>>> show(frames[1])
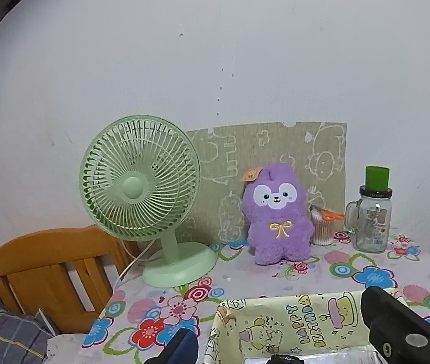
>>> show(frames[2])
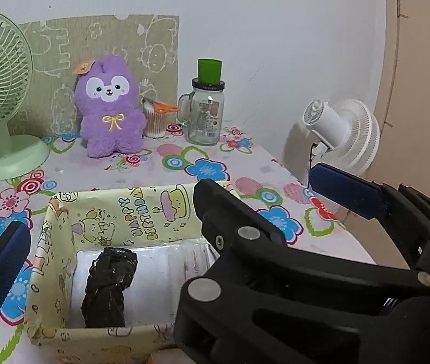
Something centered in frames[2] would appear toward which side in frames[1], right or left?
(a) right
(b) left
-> a
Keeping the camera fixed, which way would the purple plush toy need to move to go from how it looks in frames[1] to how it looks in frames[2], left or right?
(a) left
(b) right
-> a
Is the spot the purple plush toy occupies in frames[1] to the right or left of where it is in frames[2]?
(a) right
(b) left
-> a
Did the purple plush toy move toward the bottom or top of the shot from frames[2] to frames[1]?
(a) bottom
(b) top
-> a
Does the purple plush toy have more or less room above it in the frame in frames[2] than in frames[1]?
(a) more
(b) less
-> b
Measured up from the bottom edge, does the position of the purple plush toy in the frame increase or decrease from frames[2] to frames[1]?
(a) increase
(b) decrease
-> b
